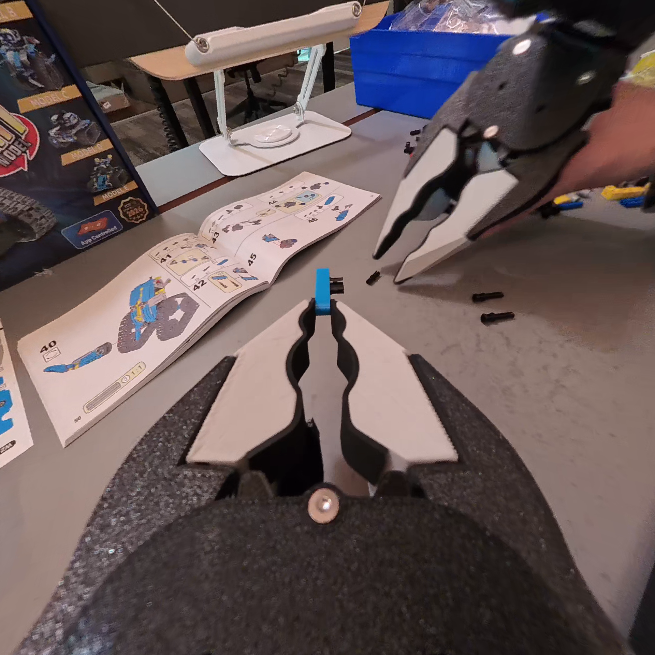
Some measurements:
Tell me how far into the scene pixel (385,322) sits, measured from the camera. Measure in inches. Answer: around 8.7 inches
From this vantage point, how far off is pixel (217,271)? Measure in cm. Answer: around 25.5 centimeters
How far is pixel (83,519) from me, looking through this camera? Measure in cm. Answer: around 15.8 centimeters
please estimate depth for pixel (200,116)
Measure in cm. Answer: around 160.7 centimeters
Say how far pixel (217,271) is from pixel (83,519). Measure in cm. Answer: around 19.3 centimeters
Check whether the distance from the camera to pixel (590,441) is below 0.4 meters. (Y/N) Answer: Y
